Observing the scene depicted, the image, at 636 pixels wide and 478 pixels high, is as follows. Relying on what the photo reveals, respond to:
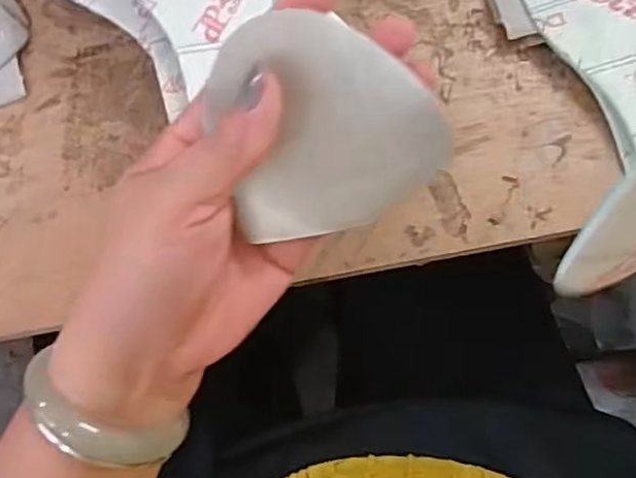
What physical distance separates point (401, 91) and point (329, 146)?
3.3 centimetres

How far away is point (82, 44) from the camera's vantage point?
396mm

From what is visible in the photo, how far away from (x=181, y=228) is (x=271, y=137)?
4.5 centimetres

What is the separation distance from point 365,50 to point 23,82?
0.812ft

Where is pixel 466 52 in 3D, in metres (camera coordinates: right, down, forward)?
(0.088, -0.110, 0.392)

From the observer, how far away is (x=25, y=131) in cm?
38.3

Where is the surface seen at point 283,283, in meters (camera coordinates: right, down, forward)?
(-0.014, 0.018, 0.269)

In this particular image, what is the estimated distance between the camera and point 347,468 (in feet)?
1.185

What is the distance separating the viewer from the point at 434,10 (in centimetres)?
39.9

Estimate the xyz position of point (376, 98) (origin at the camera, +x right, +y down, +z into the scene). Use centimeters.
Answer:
(2.1, -5.1, 24.1)

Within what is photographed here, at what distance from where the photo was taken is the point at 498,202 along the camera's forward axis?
36.6 centimetres

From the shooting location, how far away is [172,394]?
10.50 inches

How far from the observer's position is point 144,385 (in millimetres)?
254

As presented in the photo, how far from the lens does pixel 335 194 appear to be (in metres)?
0.249

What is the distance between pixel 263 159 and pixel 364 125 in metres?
0.040

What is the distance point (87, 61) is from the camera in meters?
0.393
